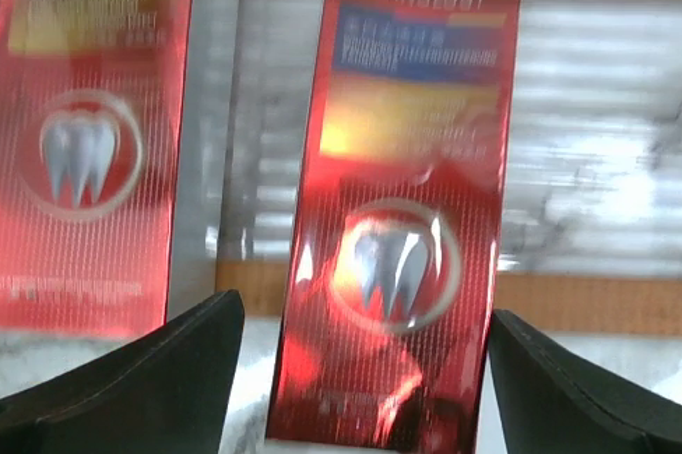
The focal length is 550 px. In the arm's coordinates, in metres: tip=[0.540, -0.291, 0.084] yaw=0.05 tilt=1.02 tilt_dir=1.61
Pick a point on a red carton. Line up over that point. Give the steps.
Red carton: pixel (389, 296)
Going straight down, the gripper lands at: (359, 322)
Gap right in the picture ≈ 0.008 m
Gap up in the picture ≈ 0.007 m
Picture right, in the arm's axes = (cos(yaw), sin(yaw)) = (cos(0.05), sin(0.05)) = (0.999, 0.050)
Picture up, in the arm's axes = (-sin(yaw), cos(yaw)) = (-0.050, 0.999)
Move = gap right * picture right + gap up * picture up = 0.008 * (0.999, 0.050) + 0.007 * (-0.050, 0.999) = (0.008, 0.007) m
Goal = tip + move = (0.540, -0.291) + (0.008, 0.007) = (0.548, -0.284) m
Distance to move = sqrt(0.008^2 + 0.007^2) = 0.011 m
Lined up before the move (within 0.02 m)? 0.011 < 0.02, so yes
